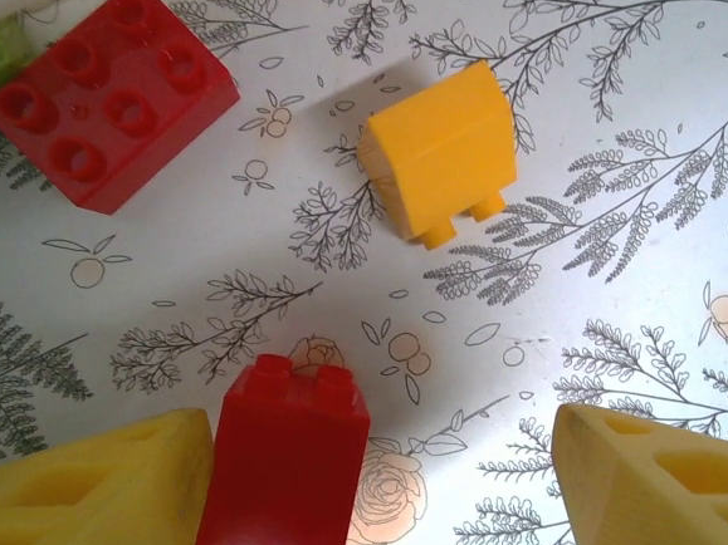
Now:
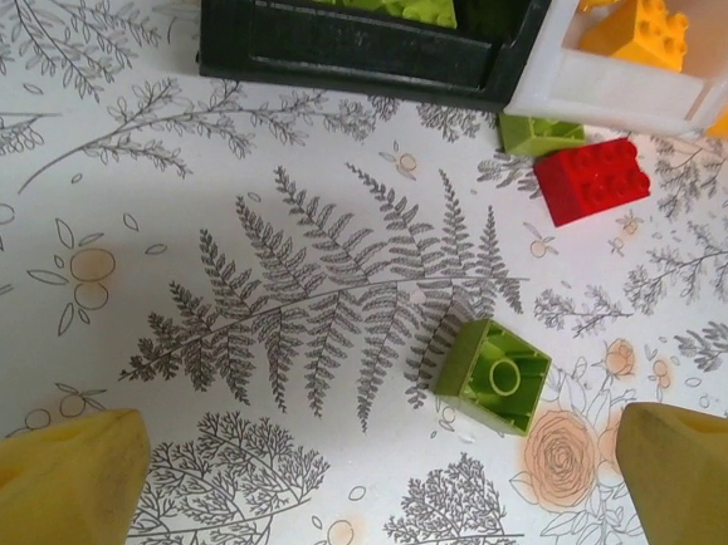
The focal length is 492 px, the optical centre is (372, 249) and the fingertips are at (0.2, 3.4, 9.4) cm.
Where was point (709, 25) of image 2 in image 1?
out of view
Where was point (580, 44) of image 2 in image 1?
out of view
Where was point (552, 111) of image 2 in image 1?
out of view
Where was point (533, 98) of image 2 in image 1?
out of view
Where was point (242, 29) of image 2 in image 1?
out of view
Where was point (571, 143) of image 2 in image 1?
out of view
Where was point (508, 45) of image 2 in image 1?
out of view
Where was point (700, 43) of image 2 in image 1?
out of view
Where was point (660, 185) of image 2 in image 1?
[327, 0]
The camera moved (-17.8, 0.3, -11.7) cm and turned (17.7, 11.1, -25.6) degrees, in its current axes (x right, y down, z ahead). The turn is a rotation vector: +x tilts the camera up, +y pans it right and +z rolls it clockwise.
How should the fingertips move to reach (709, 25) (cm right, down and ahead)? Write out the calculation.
Match in image 1: out of view, so can't triangulate
Depth by eye ≈ 23.3 cm
Right of the camera ≈ 16.2 cm
Down from the camera ≈ -10.8 cm
Offset = (right, down, depth) - fingertips = (16.2, -10.8, 23.3) - (0.2, 3.4, 9.4) = (16.0, -14.2, 13.9) cm
Between the fingers? no
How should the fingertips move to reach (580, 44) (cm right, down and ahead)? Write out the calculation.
Match in image 1: out of view, so can't triangulate
Depth by eye ≈ 26.3 cm
Right of the camera ≈ 11.2 cm
Down from the camera ≈ -11.1 cm
Offset = (right, down, depth) - fingertips = (11.2, -11.1, 26.3) - (0.2, 3.4, 9.4) = (11.0, -14.5, 16.9) cm
Between the fingers? no
